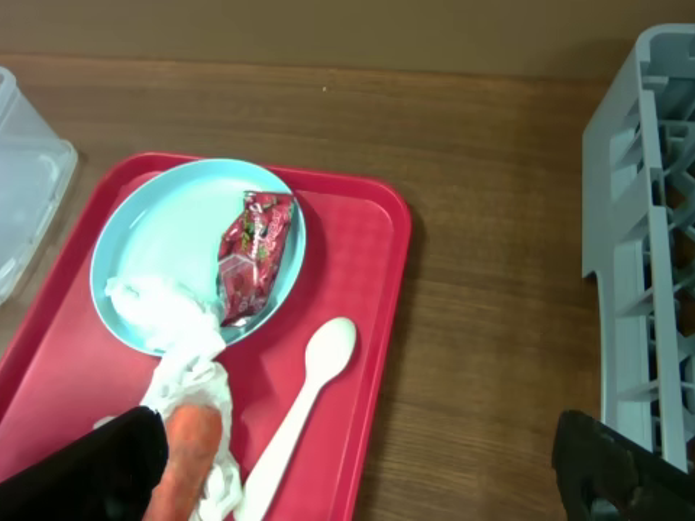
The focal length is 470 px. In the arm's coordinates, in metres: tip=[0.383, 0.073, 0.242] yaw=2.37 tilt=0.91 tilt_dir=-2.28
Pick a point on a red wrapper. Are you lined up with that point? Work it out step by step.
Red wrapper: at (252, 245)
Spot straight below the gripper: (384, 479)
Offset right in the picture ≈ -0.104 m
Offset up in the picture ≈ 0.173 m
Picture right, in the arm's axes = (cos(yaw), sin(yaw)) = (cos(2.37), sin(2.37)) = (-0.717, 0.697)
Picture up, in the arm's axes = (-sin(yaw), cos(yaw)) = (-0.697, -0.717)
Move = offset right × picture right + offset up × picture up = -0.104 × (-0.717, 0.697) + 0.173 × (-0.697, -0.717) = (-0.046, -0.197) m
Goal = tip + move = (0.383, 0.073) + (-0.046, -0.197) = (0.337, -0.124) m
Length of the move = √((-0.046)² + (-0.197)²) = 0.202 m
Lined up (within 0.02 m)? 0.202 ≥ 0.02, so no
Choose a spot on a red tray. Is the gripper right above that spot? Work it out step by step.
Red tray: at (68, 378)
Spot straight below the gripper: (384, 479)
Offset right in the picture ≈ -0.250 m
Offset up in the picture ≈ 0.071 m
Picture right, in the arm's axes = (cos(yaw), sin(yaw)) = (cos(2.37), sin(2.37)) = (-0.717, 0.697)
Picture up, in the arm's axes = (-sin(yaw), cos(yaw)) = (-0.697, -0.717)
Move = offset right × picture right + offset up × picture up = -0.250 × (-0.717, 0.697) + 0.071 × (-0.697, -0.717) = (0.130, -0.225) m
Goal = tip + move = (0.383, 0.073) + (0.130, -0.225) = (0.513, -0.152) m
Length of the move = √(0.130² + (-0.225)²) = 0.260 m
Lined up (within 0.02 m)? 0.260 ≥ 0.02, so no
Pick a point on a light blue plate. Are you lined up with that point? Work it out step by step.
Light blue plate: at (165, 226)
Spot straight below the gripper: (384, 479)
Offset right in the picture ≈ -0.194 m
Offset up in the picture ≈ 0.206 m
Picture right, in the arm's axes = (cos(yaw), sin(yaw)) = (cos(2.37), sin(2.37)) = (-0.717, 0.697)
Picture up, in the arm's axes = (-sin(yaw), cos(yaw)) = (-0.697, -0.717)
Move = offset right × picture right + offset up × picture up = -0.194 × (-0.717, 0.697) + 0.206 × (-0.697, -0.717) = (-0.004, -0.283) m
Goal = tip + move = (0.383, 0.073) + (-0.004, -0.283) = (0.379, -0.210) m
Length of the move = √((-0.004)² + (-0.283)²) = 0.283 m
Lined up (within 0.02 m)? 0.283 ≥ 0.02, so no
